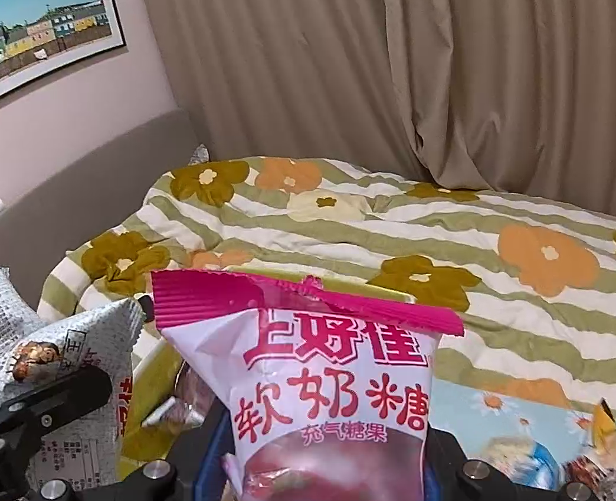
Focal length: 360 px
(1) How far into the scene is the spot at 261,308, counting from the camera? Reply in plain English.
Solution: The camera's distance to the spot at 261,308 comes out to 9.6 centimeters.
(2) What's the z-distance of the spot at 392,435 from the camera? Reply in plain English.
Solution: The spot at 392,435 lies at roughly 7.7 centimeters from the camera.
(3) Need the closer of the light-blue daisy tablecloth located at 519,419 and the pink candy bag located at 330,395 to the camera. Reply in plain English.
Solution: Comparing how far the light-blue daisy tablecloth located at 519,419 and the pink candy bag located at 330,395 are from the camera, the nearer is the pink candy bag.
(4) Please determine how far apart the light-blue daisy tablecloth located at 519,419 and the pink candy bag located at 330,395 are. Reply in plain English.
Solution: The light-blue daisy tablecloth located at 519,419 and the pink candy bag located at 330,395 are 40.9 centimeters apart.
